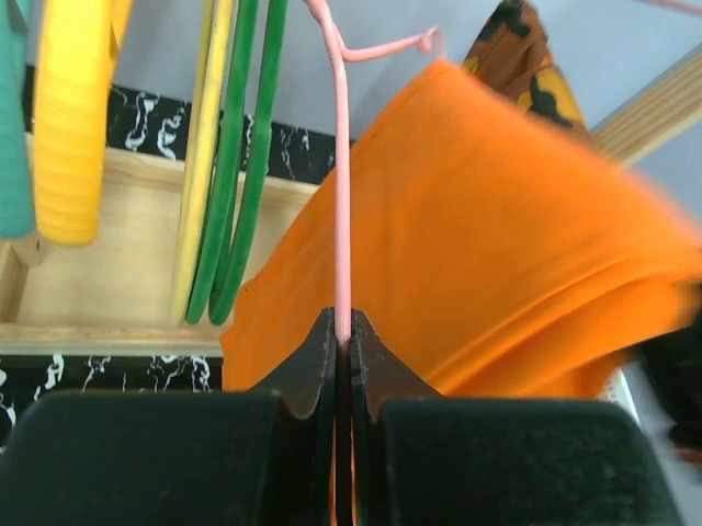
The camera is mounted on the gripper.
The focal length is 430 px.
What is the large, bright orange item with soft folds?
It is a piece of orange fabric, possibly a garment.
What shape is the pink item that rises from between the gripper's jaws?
It is a long, thin rod with a branch splitting off to one side near the top.
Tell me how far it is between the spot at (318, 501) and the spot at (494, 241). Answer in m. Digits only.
0.126
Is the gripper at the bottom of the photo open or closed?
Closed
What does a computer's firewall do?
It monitors network traffic and blocks connections that are not allowed.
